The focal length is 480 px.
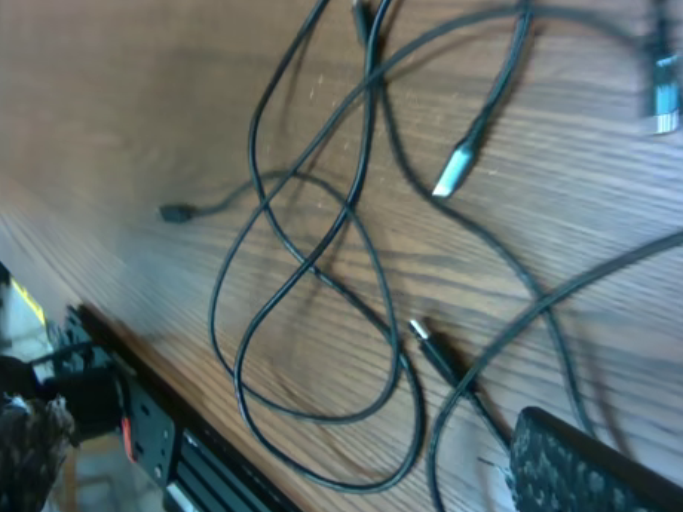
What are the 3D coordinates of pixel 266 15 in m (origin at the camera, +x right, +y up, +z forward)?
(-0.053, 0.170, 0.334)

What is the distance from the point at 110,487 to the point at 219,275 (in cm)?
204.3

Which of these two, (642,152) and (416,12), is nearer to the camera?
(642,152)

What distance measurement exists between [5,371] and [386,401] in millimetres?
294

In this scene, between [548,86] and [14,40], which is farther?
[14,40]

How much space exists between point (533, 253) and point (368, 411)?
133 mm

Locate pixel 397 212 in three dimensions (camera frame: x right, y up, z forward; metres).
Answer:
(0.031, 0.024, 0.277)

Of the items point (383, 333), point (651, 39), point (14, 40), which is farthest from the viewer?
point (14, 40)

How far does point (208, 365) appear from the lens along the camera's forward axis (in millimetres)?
396

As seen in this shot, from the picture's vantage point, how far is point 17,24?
2.129 feet

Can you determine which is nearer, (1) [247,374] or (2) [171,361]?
(1) [247,374]

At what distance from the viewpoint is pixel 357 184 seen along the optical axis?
29.0cm

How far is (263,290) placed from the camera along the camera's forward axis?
34.8cm

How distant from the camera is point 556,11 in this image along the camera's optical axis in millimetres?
223

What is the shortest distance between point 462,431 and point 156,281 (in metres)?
0.306

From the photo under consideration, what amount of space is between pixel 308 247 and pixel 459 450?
0.149 m

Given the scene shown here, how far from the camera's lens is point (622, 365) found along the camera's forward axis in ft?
0.700

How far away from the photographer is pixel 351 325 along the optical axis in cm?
30.0

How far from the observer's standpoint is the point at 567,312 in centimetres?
22.6

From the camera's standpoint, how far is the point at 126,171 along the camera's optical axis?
0.465 meters

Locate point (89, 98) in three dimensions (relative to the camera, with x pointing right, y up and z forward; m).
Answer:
(-0.282, 0.177, 0.511)

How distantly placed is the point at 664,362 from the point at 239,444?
0.289 m

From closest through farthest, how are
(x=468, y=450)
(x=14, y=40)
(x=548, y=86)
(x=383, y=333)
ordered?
1. (x=548, y=86)
2. (x=468, y=450)
3. (x=383, y=333)
4. (x=14, y=40)
